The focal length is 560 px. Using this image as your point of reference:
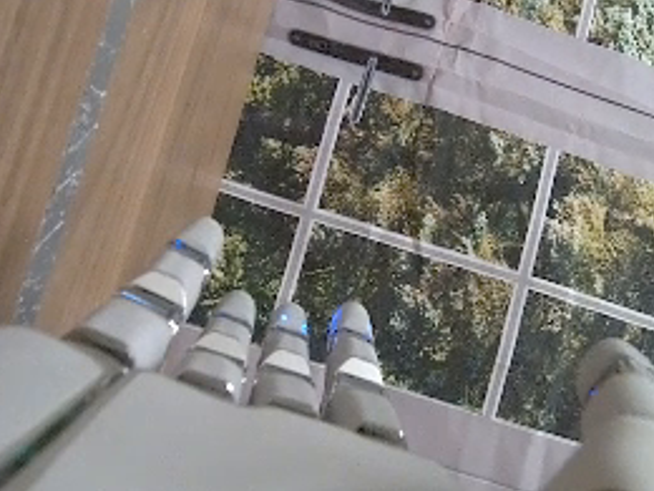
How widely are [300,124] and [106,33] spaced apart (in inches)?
11.03

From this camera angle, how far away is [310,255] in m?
0.495

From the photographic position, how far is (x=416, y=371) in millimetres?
480

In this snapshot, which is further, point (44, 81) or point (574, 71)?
point (574, 71)

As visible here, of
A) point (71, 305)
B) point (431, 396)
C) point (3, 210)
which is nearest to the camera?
point (3, 210)

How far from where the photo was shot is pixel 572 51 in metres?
0.508

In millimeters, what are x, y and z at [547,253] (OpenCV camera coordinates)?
(200, 7, 487)

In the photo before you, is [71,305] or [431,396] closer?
[71,305]

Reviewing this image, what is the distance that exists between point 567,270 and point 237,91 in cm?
32.0

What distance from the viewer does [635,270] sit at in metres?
0.486

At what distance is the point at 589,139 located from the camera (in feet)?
1.636

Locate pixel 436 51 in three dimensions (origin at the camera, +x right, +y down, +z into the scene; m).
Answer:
(0.102, -0.162, 0.510)

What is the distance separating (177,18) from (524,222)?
1.076ft

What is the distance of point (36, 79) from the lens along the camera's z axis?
0.198 meters

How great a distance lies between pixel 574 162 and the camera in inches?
19.54

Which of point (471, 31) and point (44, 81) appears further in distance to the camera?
point (471, 31)

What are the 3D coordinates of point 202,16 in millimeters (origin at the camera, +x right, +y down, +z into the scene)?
(-71, -124, 345)

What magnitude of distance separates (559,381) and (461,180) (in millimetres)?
187

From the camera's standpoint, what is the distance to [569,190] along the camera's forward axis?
1.619 ft

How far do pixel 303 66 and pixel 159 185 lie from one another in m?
0.220

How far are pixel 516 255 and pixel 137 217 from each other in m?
0.321

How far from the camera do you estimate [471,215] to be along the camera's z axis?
1.615 ft

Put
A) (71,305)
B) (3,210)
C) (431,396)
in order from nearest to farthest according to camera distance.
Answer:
1. (3,210)
2. (71,305)
3. (431,396)
